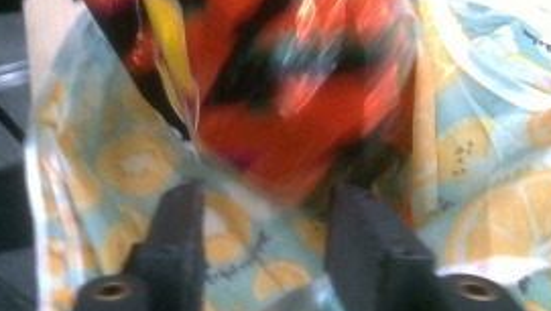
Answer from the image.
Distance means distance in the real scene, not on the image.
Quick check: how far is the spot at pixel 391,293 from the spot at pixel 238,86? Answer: About 0.059m
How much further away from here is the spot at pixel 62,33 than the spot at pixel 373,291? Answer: About 0.258m
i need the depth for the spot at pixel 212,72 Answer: About 0.109m
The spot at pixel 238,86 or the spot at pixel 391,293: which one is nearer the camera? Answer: The spot at pixel 391,293
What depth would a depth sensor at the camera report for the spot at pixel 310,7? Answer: About 0.104m
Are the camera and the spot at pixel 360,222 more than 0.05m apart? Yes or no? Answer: Yes
